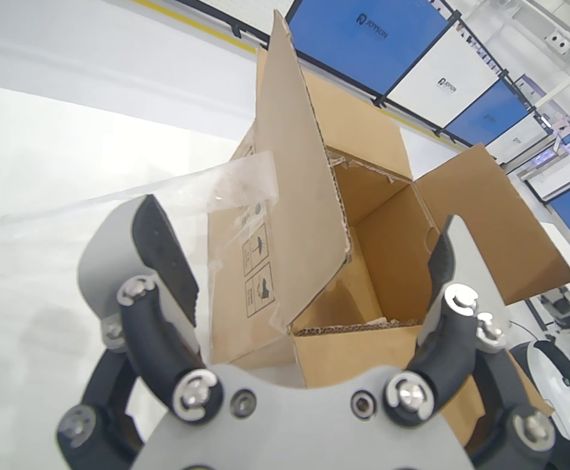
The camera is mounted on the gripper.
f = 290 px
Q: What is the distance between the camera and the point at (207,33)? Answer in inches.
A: 74.5 in.
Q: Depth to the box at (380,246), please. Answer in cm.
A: 50.8 cm.
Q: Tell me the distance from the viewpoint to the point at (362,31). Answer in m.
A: 2.329 m.
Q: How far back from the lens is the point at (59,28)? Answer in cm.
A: 123.7 cm.
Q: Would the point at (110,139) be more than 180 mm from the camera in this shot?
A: Yep.
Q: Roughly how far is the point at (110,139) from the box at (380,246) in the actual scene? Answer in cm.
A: 45.7 cm.
